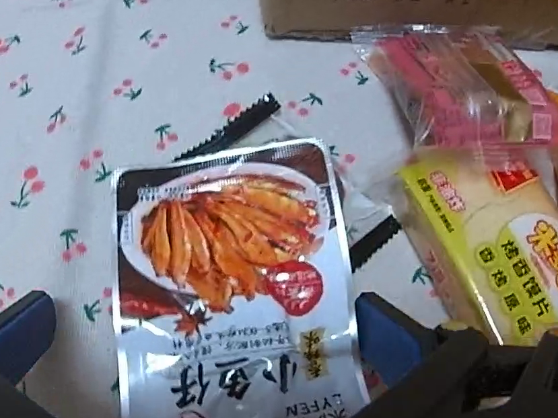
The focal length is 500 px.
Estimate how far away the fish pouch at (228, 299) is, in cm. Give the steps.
Real span ≈ 7.8 cm
Edges: (113, 315), (351, 283)
Apparent span = sqrt((351 - 113)^2 + (315 - 283)^2) = 240 px
Depth = focal length * real span / apparent span = 500 * 7.8 / 240 = 16.2 cm
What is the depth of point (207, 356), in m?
0.148
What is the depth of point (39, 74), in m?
0.219
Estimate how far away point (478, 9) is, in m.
0.199
